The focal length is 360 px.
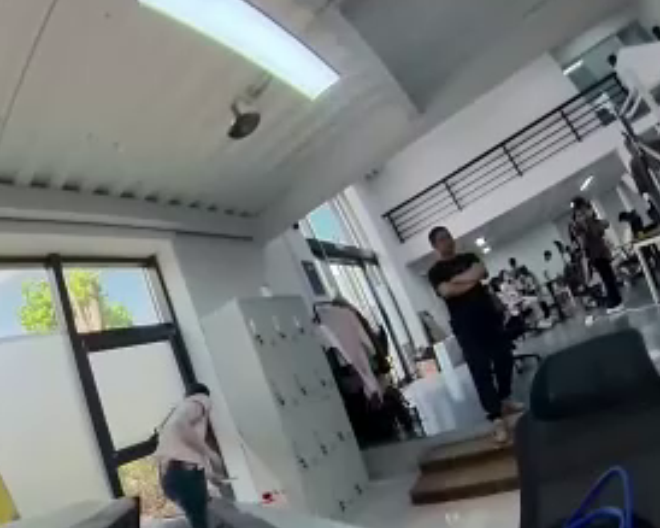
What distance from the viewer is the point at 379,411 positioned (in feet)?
11.887

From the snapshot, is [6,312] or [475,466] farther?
[475,466]

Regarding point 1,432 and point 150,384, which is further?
point 150,384

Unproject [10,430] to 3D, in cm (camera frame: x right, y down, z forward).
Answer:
(-173.5, 93.9, 137.2)

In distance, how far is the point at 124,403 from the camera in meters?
2.089

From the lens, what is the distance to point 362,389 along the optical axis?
3586 mm

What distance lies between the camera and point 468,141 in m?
6.833

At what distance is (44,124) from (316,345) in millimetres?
2520

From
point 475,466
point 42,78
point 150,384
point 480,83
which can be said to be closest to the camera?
point 42,78

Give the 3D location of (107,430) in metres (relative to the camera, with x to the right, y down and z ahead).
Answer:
(-1.352, 1.066, 1.854)

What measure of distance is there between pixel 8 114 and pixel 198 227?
6.030 ft

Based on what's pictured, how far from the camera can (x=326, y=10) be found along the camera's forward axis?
5.691 ft

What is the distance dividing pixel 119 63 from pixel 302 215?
2.304m

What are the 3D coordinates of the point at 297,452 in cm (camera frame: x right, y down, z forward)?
(-14.9, 122.9, 226.9)

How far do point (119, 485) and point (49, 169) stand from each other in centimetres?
210.9

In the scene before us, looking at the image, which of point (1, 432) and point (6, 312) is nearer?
point (1, 432)

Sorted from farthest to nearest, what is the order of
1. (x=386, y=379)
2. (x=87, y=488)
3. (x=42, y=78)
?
1. (x=386, y=379)
2. (x=87, y=488)
3. (x=42, y=78)

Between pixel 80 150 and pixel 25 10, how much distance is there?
3.147 feet

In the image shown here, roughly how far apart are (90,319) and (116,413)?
72.4 cm

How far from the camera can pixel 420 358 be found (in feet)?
21.789

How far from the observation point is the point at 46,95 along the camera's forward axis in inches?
55.00

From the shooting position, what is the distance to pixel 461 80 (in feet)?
9.896

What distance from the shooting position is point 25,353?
5.427 ft
